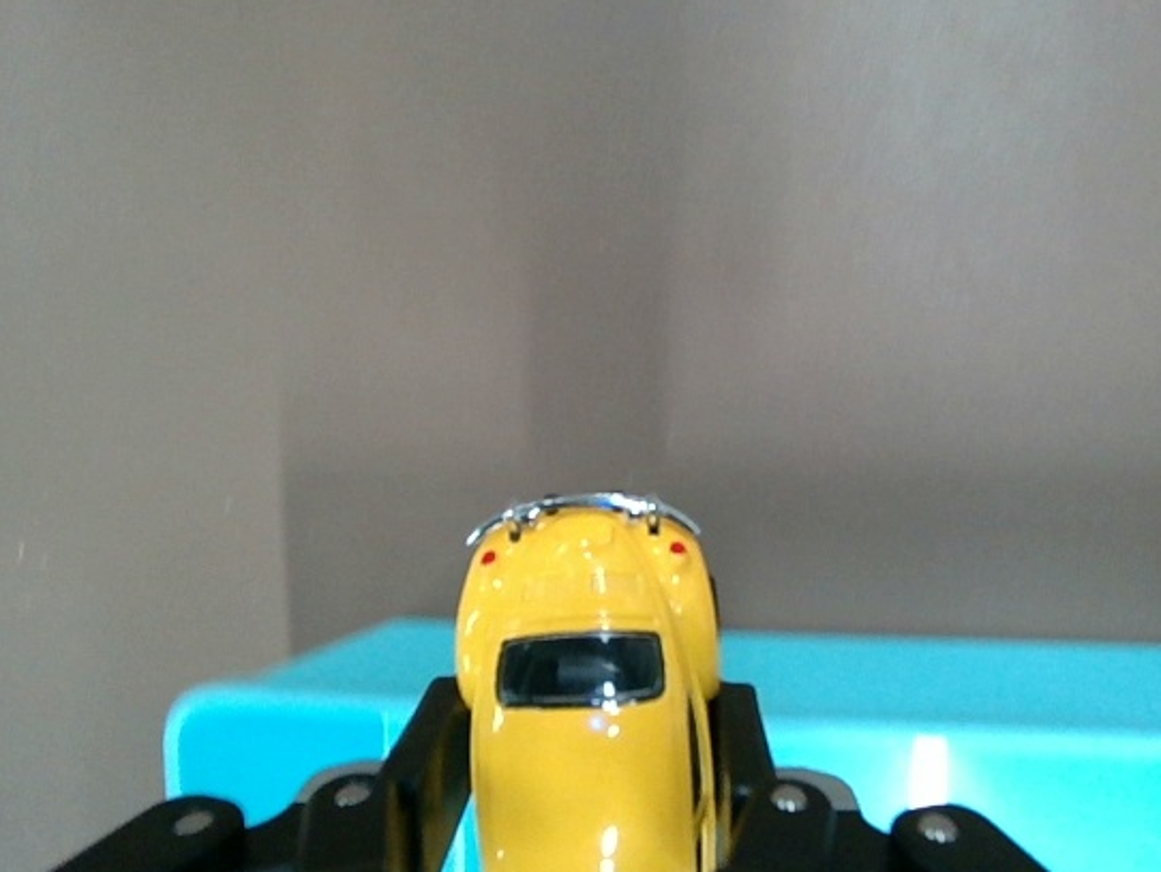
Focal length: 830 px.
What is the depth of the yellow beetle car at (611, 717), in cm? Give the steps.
Physical size ≈ 4.0 cm
Endpoints: (469, 726), (713, 711)
Apparent size = √((713 − 469)² + (726 − 711)²) = 244 px
Depth = focal length × physical size ÷ apparent size = 830 × 4.0 ÷ 244 = 13.6 cm
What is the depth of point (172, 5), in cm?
30.9
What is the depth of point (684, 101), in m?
0.28
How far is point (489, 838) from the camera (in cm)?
13.2
